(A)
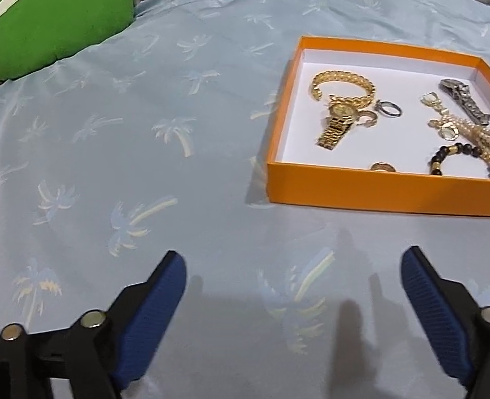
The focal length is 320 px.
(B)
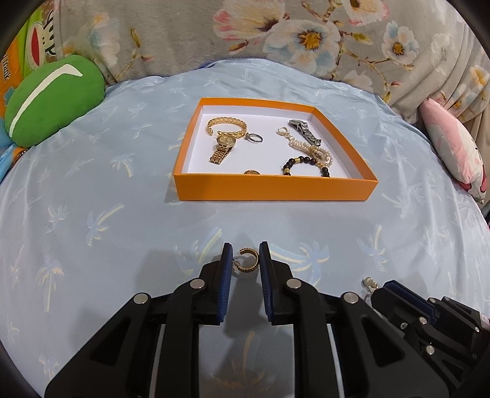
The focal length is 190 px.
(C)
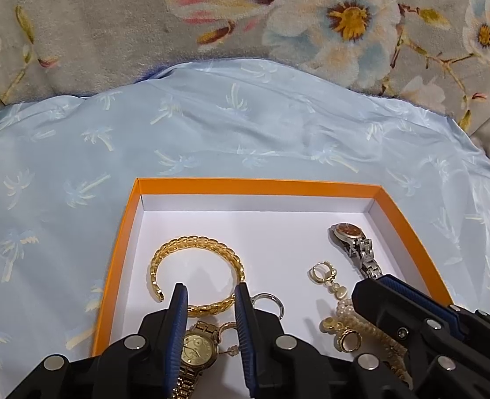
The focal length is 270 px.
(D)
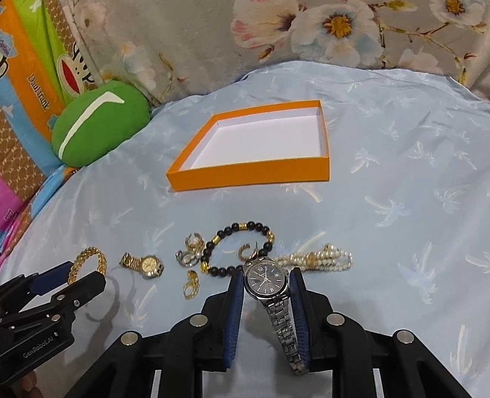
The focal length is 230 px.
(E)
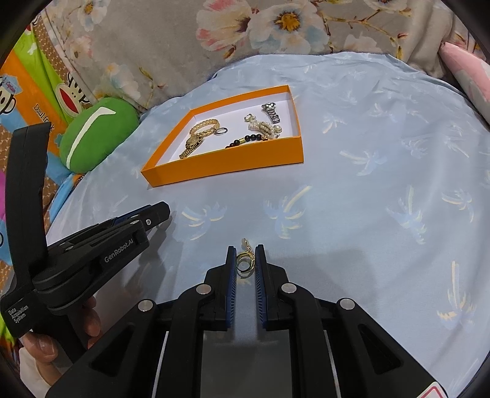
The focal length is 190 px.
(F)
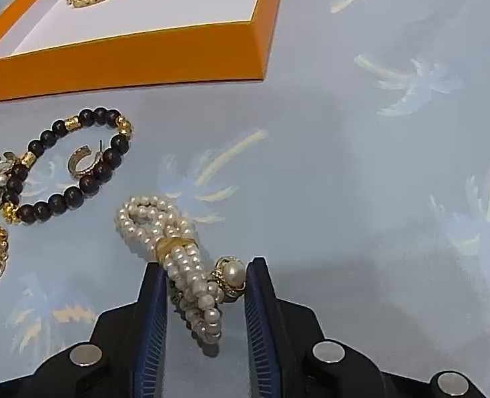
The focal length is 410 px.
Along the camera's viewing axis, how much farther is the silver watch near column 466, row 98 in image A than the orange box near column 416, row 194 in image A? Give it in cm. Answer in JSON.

{"result_cm": 7.7}

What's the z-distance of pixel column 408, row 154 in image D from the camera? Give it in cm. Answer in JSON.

{"result_cm": 24.6}

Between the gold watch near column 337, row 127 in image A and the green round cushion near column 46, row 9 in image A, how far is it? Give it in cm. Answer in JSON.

{"result_cm": 50.6}

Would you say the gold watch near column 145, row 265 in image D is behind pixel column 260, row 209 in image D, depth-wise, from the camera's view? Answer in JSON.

{"result": false}

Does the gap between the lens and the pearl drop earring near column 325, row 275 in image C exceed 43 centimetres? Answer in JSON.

{"result": false}

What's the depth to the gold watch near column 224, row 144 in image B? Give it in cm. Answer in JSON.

{"result_cm": 21.5}

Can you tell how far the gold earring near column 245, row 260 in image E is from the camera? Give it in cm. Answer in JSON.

{"result_cm": 13.5}

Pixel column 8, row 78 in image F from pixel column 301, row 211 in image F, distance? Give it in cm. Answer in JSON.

{"result_cm": 18.8}

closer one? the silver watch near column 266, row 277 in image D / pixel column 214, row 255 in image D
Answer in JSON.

{"result": "silver watch near column 266, row 277 in image D"}

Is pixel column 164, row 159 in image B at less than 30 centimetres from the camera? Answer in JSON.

{"result": true}

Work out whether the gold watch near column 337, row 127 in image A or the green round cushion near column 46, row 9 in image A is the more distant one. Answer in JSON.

{"result": "green round cushion"}

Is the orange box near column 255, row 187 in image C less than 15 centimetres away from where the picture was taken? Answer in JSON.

{"result": false}

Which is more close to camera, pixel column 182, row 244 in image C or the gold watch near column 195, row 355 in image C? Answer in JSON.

{"result": "gold watch near column 195, row 355 in image C"}

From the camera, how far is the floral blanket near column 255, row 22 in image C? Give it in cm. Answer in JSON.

{"result_cm": 32.3}

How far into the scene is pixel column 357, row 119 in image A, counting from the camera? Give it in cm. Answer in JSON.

{"result_cm": 24.0}

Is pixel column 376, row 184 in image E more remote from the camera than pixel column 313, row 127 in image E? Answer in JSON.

{"result": false}

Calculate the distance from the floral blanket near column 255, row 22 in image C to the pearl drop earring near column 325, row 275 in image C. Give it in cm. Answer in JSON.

{"result_cm": 33.6}

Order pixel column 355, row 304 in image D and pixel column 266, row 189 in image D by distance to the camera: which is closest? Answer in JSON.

{"result": "pixel column 355, row 304 in image D"}

